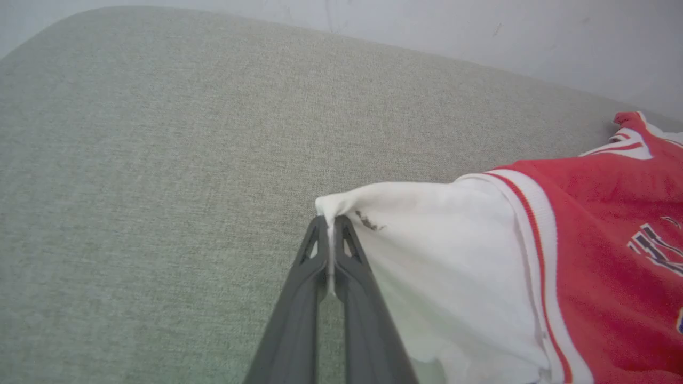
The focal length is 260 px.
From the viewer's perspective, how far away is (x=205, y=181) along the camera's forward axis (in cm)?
14.1

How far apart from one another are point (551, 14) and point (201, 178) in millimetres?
521

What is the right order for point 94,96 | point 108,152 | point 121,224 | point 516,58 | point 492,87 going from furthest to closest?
point 516,58, point 492,87, point 94,96, point 108,152, point 121,224

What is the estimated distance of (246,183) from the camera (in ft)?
0.47

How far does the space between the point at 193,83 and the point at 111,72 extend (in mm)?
65

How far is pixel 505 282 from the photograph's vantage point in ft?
0.35

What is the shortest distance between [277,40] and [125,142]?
160mm

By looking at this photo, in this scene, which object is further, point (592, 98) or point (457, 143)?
point (592, 98)

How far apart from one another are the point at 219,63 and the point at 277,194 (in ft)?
0.45

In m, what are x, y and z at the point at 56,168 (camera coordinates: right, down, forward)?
(-0.155, -0.008, 0.137)

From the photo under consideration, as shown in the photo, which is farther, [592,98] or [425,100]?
[592,98]

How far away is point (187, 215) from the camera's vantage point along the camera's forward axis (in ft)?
0.42

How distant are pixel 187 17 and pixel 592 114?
1.390 ft

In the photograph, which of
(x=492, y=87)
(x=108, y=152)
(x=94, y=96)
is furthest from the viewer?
(x=492, y=87)

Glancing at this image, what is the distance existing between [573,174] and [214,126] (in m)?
0.21

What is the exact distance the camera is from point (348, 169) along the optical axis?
15.7 cm

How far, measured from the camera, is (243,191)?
0.460ft

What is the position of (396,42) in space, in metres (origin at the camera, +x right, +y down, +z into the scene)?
(0.093, -0.231, 0.429)

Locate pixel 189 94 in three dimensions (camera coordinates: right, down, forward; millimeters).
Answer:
(-104, -63, 182)

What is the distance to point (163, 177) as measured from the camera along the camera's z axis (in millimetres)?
140

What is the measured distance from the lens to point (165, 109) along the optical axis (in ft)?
0.56

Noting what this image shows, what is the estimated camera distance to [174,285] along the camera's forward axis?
0.365 feet
